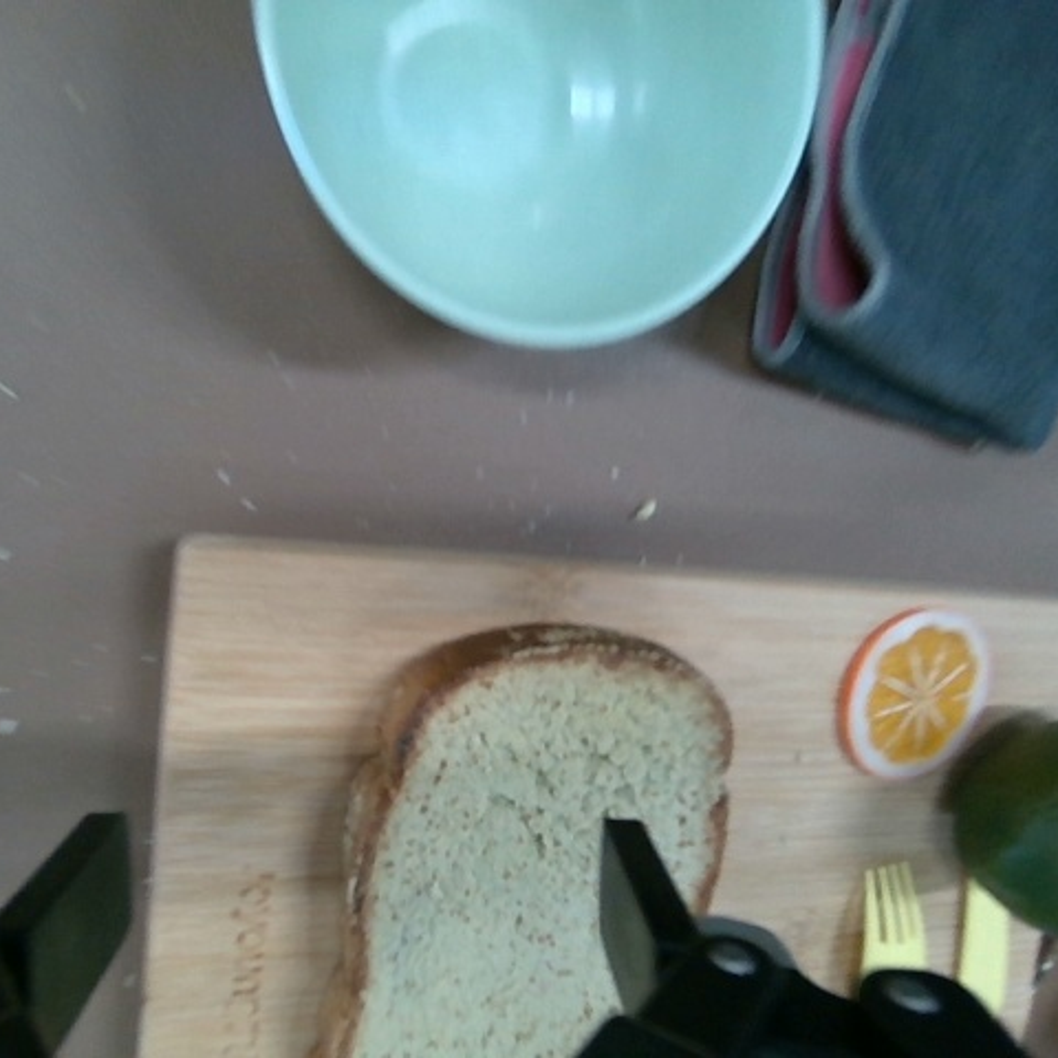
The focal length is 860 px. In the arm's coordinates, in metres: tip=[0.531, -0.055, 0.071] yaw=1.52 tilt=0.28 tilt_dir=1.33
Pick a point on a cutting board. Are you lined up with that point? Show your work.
Cutting board: at (247, 728)
Spot straight below the gripper: (319, 723)
Error right in the picture: about -0.019 m
Error up in the picture: about 0.001 m
Picture right, in the arm's axes = (cos(yaw), sin(yaw)) = (cos(1.52), sin(1.52)) = (0.051, 0.999)
Picture up, in the arm's axes = (-sin(yaw), cos(yaw)) = (-0.999, 0.051)
Move = error right * picture right + error up * picture up = -0.019 * (0.051, 0.999) + 0.001 * (-0.999, 0.051) = (-0.002, -0.019) m
Goal = tip + move = (0.531, -0.055) + (-0.002, -0.019) = (0.529, -0.074) m
Length of the move = sqrt((-0.002)^2 + (-0.019)^2) = 0.019 m
Lined up (within 0.02 m)? 0.019 < 0.02, so yes
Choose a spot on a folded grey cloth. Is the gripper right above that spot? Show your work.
Folded grey cloth: at (953, 219)
Spot straight below the gripper: (319, 723)
Error right in the picture: about 0.186 m
Error up in the picture: about 0.134 m
Picture right, in the arm's axes = (cos(yaw), sin(yaw)) = (cos(1.52), sin(1.52)) = (0.051, 0.999)
Picture up, in the arm's axes = (-sin(yaw), cos(yaw)) = (-0.999, 0.051)
Move = error right * picture right + error up * picture up = 0.186 * (0.051, 0.999) + 0.134 * (-0.999, 0.051) = (-0.124, 0.193) m
Goal = tip + move = (0.531, -0.055) + (-0.124, 0.193) = (0.407, 0.138) m
Length of the move = sqrt((-0.124)^2 + 0.193^2) = 0.229 m
Lined up (within 0.02 m)? 0.229 >= 0.02, so no
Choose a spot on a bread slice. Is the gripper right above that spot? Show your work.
Bread slice: at (545, 838)
Spot straight below the gripper: (319, 723)
Error right in the picture: about 0.059 m
Error up in the picture: about -0.036 m
Picture right, in the arm's axes = (cos(yaw), sin(yaw)) = (cos(1.52), sin(1.52)) = (0.051, 0.999)
Picture up, in the arm's axes = (-sin(yaw), cos(yaw)) = (-0.999, 0.051)
Move = error right * picture right + error up * picture up = 0.059 * (0.051, 0.999) + (-0.036) * (-0.999, 0.051) = (0.039, 0.057) m
Goal = tip + move = (0.531, -0.055) + (0.039, 0.057) = (0.570, 0.002) m
Length of the move = sqrt(0.039^2 + 0.057^2) = 0.069 m
Lined up (within 0.02 m)? 0.069 >= 0.02, so no
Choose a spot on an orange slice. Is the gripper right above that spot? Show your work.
Orange slice: at (913, 691)
Spot straight below the gripper: (319, 723)
Error right in the picture: about 0.191 m
Error up in the picture: about -0.011 m, ignoring height (the point only appears above the landing spot because of the viewpoint)
Picture right, in the arm's axes = (cos(yaw), sin(yaw)) = (cos(1.52), sin(1.52)) = (0.051, 0.999)
Picture up, in the arm's axes = (-sin(yaw), cos(yaw)) = (-0.999, 0.051)
Move = error right * picture right + error up * picture up = 0.191 * (0.051, 0.999) + (-0.011) * (-0.999, 0.051) = (0.021, 0.190) m
Goal = tip + move = (0.531, -0.055) + (0.021, 0.190) = (0.552, 0.135) m
Length of the move = sqrt(0.021^2 + 0.190^2) = 0.191 m
Lined up (within 0.02 m)? 0.191 >= 0.02, so no
